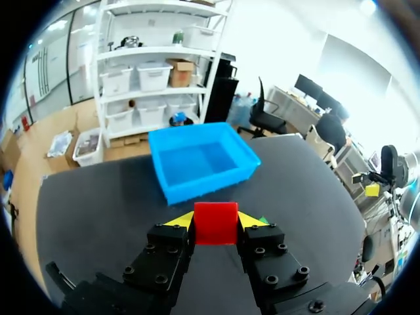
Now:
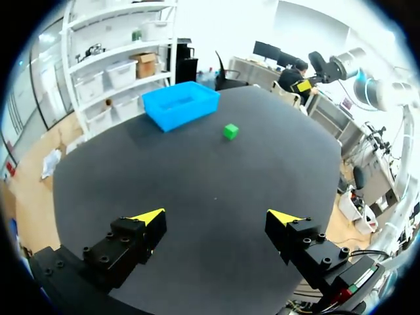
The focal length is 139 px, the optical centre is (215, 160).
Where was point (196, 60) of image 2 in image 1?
[236, 81]
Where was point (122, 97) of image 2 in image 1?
[149, 101]
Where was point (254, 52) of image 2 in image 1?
[296, 85]
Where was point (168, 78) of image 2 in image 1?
[202, 94]
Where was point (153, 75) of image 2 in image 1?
[187, 87]
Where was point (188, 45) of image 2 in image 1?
[231, 63]
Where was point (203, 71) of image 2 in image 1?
[241, 94]
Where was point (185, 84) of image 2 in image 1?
[216, 126]
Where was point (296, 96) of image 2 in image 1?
[330, 147]
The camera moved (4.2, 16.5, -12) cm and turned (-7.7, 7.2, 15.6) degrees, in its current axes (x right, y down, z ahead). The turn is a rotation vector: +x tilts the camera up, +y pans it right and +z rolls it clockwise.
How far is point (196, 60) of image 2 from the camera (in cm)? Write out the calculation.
Same point in image 1: (236, 81)
Lens distortion: too large to triangulate
Depth ≈ 146.0 cm
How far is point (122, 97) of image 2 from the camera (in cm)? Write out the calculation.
Same point in image 1: (149, 101)
Lens distortion: too large to triangulate
Depth ≈ 119.7 cm
